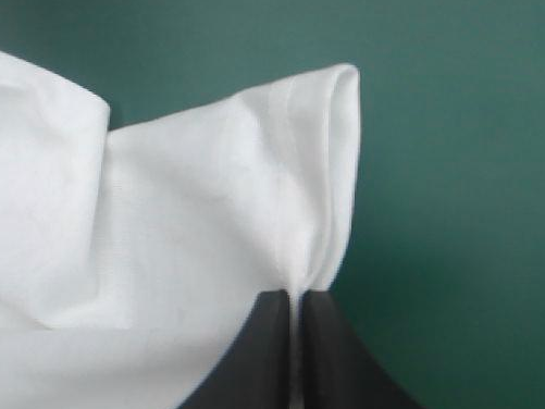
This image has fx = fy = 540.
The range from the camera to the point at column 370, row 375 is 3.3 in.
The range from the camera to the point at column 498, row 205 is 6.7 in.
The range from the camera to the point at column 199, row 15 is 6.8 in.
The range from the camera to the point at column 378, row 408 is 3.0 in.
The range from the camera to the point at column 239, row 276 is 6.2 in.
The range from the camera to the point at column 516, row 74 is 6.5 in.
